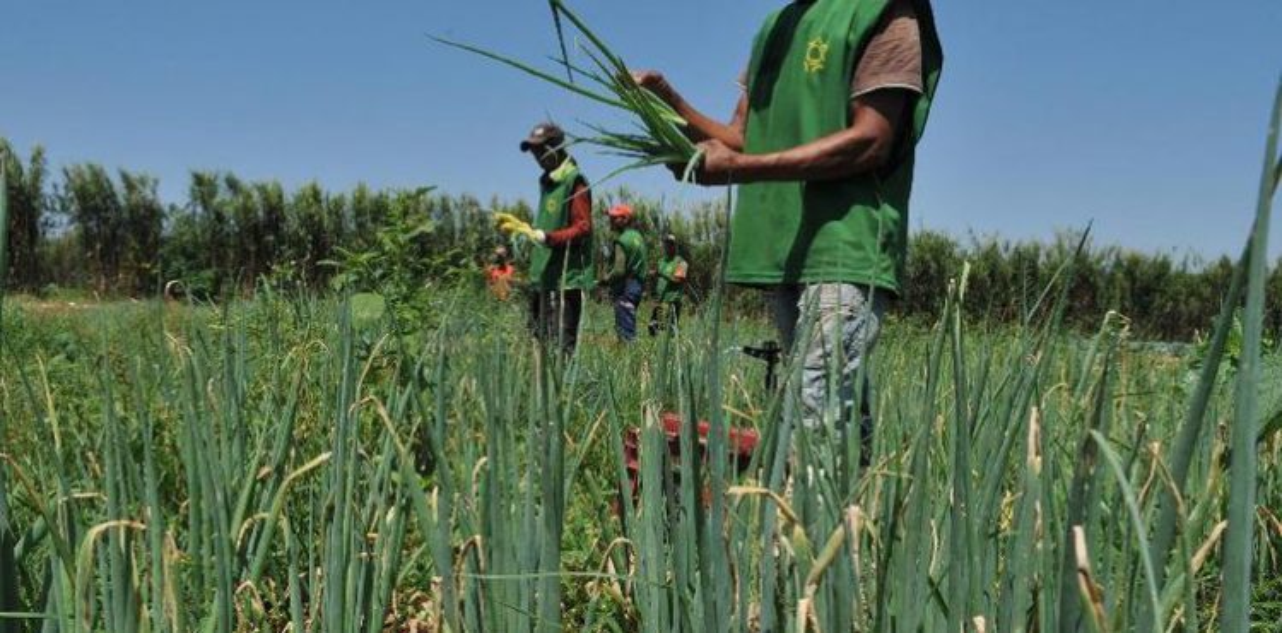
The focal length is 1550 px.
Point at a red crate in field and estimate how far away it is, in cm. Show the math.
Position in the image: (672, 433)
Opposite edges: (624, 450), (759, 440)
Size in the image = sqrt((759 - 624)^2 + (450 - 440)^2) = 135 px
Real size ≈ 33.1 cm
Depth = focal length * real size / size in the image = 1550 * 33.1 / 135 = 380.0 cm
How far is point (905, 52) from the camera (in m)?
3.885
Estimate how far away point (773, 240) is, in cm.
418.2
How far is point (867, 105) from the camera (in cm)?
391.0
